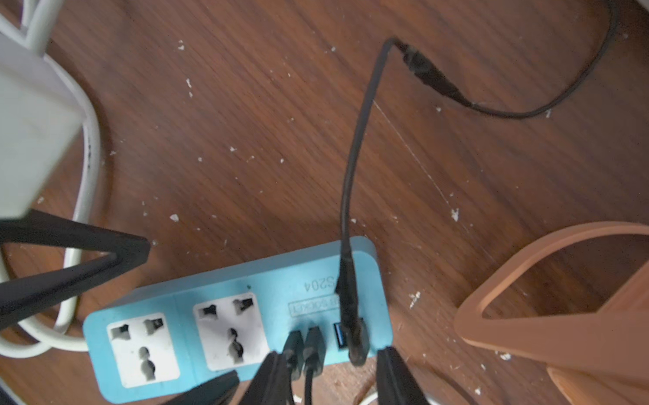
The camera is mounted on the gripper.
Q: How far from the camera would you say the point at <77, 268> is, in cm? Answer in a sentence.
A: Seen from the camera, the point at <77, 268> lies at a depth of 14.3 cm.
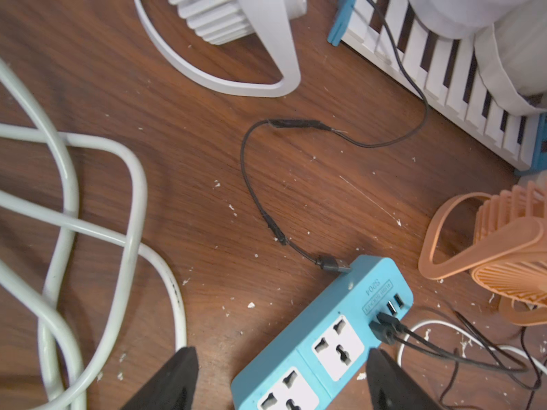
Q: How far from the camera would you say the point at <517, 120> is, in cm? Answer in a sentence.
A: Seen from the camera, the point at <517, 120> lies at a depth of 27.3 cm.
